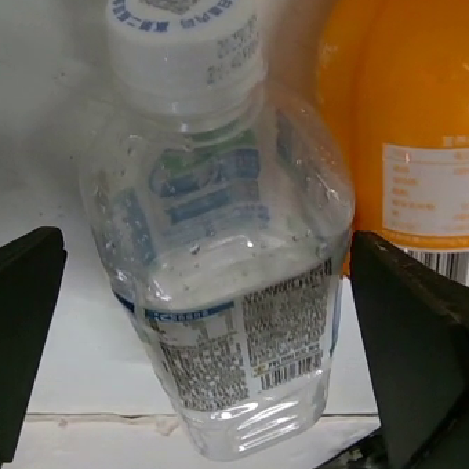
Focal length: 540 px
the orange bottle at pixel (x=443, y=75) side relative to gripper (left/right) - right
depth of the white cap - 3.9 in
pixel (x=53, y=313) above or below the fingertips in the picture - below
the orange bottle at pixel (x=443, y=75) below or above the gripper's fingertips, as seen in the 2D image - above
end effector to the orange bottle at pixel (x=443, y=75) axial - 0.5 in
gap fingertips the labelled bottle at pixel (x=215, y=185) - 1.4 in
